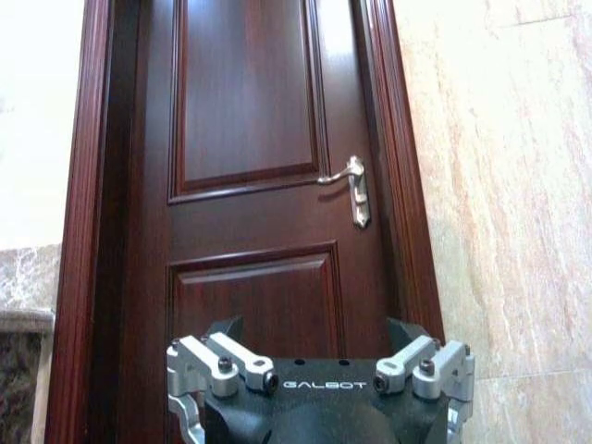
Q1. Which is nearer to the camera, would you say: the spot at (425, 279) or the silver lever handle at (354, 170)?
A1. The spot at (425, 279).

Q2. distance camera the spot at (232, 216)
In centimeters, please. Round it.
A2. 79 cm.

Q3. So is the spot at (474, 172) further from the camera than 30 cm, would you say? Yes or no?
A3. Yes.

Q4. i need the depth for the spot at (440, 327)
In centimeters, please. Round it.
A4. 58 cm.

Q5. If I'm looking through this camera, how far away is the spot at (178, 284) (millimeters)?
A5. 759 mm.

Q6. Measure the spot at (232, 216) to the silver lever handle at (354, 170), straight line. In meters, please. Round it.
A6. 0.33 m.

